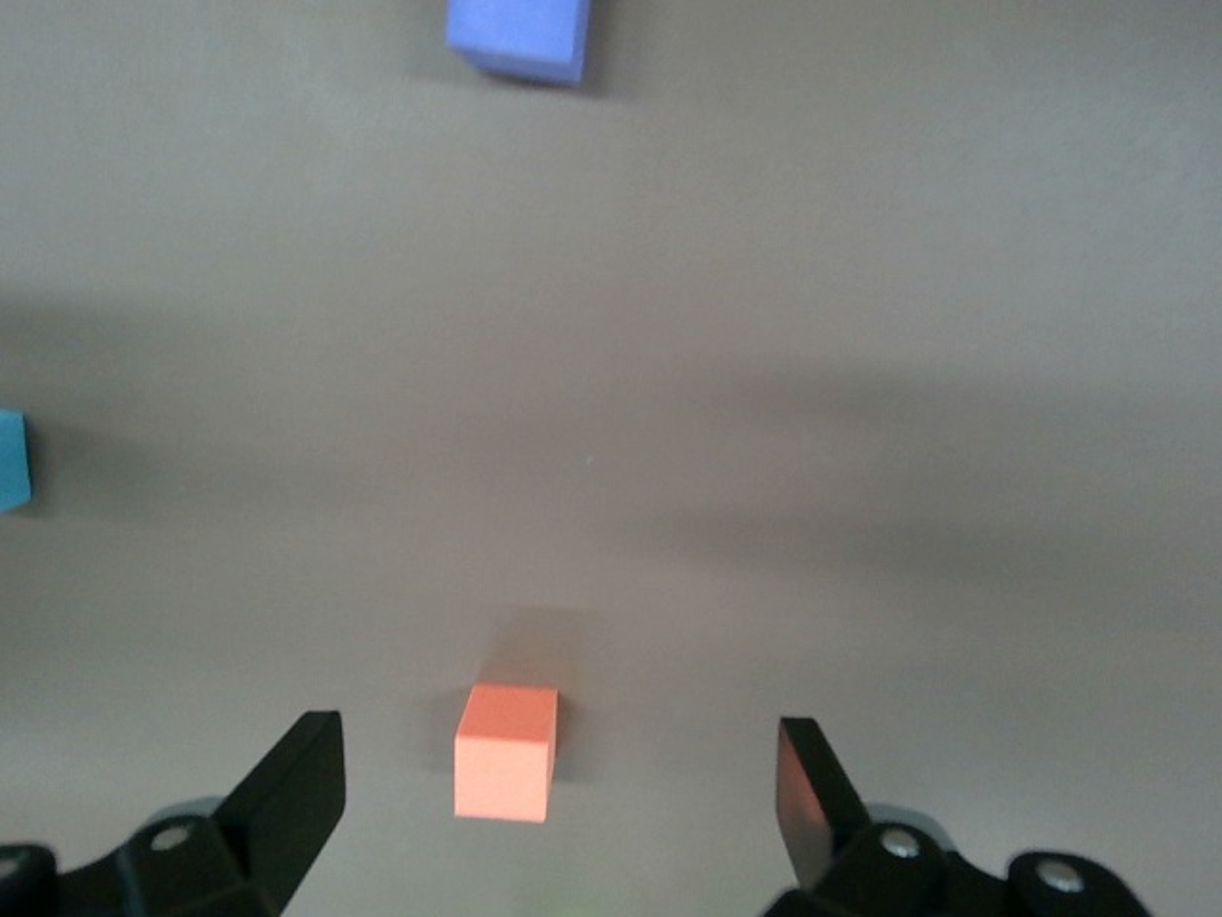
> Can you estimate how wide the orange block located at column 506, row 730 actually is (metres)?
about 0.064 m
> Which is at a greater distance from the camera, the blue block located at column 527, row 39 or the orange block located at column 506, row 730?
the orange block
